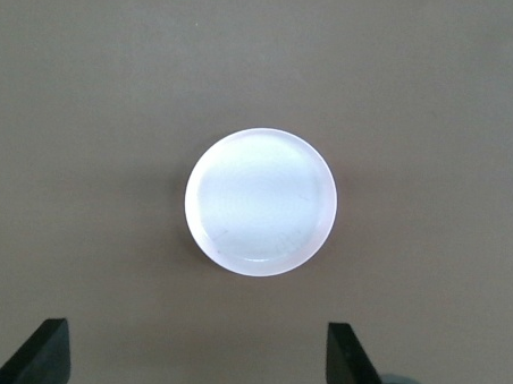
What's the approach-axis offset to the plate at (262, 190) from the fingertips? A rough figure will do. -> approximately 382 millimetres
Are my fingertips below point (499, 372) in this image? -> no
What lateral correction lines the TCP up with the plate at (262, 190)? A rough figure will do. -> right 54 millimetres
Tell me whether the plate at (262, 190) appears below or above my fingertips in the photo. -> above
